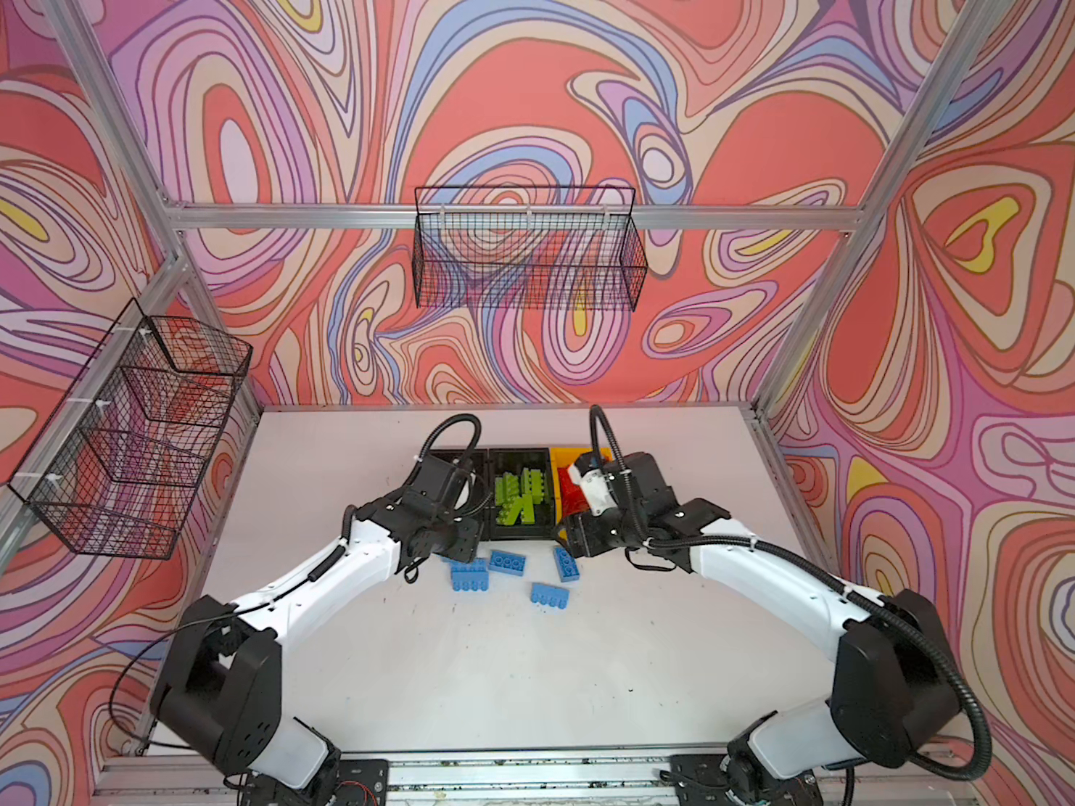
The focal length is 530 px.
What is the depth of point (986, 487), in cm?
70.8
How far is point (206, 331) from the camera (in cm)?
85.2
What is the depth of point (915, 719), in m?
0.44
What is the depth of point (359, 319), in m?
1.11
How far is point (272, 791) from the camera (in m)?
0.74
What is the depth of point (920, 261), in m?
0.83
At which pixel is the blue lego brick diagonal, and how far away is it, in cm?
(544, 593), 92.0 cm
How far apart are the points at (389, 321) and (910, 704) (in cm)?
100.3
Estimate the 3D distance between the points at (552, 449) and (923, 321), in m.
0.62
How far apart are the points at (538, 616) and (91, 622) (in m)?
0.67
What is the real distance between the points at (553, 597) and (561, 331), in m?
0.56
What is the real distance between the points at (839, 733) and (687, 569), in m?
0.20
